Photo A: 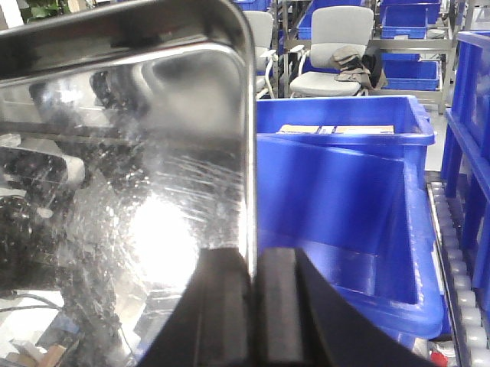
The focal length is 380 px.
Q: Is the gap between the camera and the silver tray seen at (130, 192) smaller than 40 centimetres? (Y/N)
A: Y
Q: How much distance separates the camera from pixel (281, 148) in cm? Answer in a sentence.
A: I'd say 63.6 centimetres.
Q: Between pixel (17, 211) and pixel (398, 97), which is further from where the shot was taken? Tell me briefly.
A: Pixel (398, 97), I'd say.
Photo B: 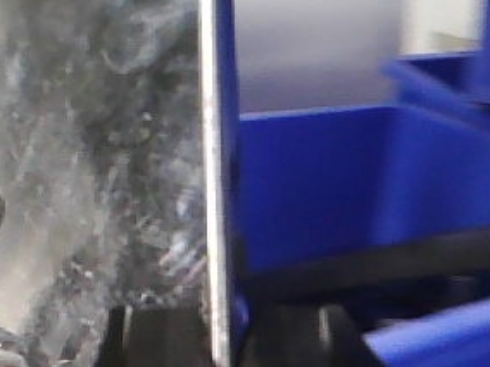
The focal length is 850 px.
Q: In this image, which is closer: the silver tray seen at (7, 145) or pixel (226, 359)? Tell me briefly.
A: Closer: pixel (226, 359)
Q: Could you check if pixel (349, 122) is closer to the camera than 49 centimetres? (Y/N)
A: N
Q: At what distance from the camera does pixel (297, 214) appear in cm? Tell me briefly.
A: Somewhere near 92.8 centimetres.
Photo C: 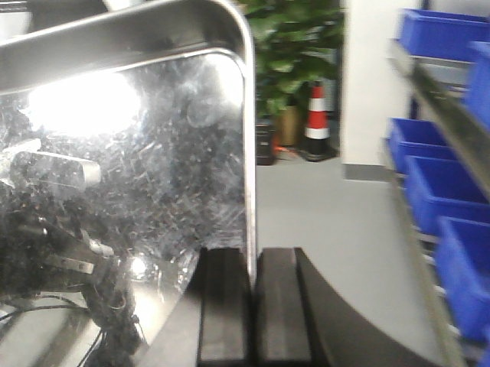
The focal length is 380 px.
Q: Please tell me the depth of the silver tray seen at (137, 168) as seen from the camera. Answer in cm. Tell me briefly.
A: Somewhere near 16.4 centimetres.
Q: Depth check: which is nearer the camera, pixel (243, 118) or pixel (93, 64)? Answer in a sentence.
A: That's pixel (243, 118).
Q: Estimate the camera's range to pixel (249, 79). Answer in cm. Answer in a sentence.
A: The depth is 14.3 centimetres.
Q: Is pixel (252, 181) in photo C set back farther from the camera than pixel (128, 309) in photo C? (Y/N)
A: N
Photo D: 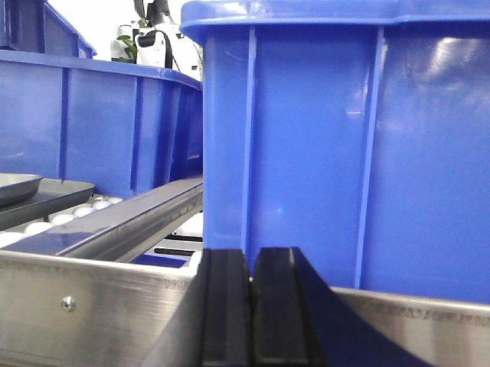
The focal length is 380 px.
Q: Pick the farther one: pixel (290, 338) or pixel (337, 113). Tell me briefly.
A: Pixel (337, 113), by depth.
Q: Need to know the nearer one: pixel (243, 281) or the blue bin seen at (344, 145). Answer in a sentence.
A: Pixel (243, 281) sits closer.
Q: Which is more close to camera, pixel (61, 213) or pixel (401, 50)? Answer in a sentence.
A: Pixel (401, 50) is the nearer one.
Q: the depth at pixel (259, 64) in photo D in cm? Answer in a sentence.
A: It's roughly 20.9 centimetres from the lens.
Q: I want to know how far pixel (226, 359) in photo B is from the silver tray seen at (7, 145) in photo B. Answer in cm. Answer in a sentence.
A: They're about 10.4 centimetres apart.
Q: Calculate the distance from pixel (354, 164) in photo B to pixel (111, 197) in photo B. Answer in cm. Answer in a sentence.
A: It comes to 76.2 centimetres.
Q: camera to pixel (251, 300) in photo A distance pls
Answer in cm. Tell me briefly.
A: 9.7 centimetres or so.
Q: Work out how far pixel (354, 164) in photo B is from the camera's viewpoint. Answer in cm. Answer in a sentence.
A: I'd estimate 92.8 centimetres.
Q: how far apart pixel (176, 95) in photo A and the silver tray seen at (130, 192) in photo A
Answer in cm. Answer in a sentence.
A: I get 5.9 centimetres.
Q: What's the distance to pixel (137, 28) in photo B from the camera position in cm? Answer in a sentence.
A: Pixel (137, 28) in photo B sits about 19.0 centimetres away.
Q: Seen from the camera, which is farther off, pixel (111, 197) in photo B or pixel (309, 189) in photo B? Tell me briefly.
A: Pixel (309, 189) in photo B.
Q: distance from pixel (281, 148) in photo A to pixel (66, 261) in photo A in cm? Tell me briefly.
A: Around 45.8 centimetres, point to point.
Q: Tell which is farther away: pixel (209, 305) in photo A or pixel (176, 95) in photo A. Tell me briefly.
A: pixel (176, 95) in photo A
